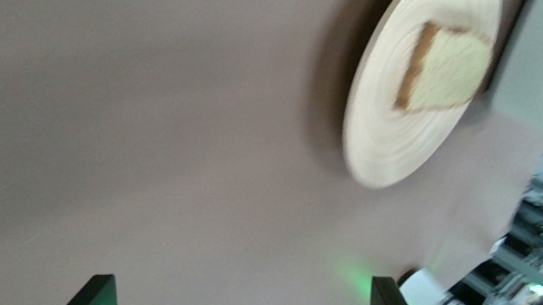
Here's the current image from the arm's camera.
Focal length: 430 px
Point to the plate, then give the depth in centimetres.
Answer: (390, 135), 57.3 centimetres
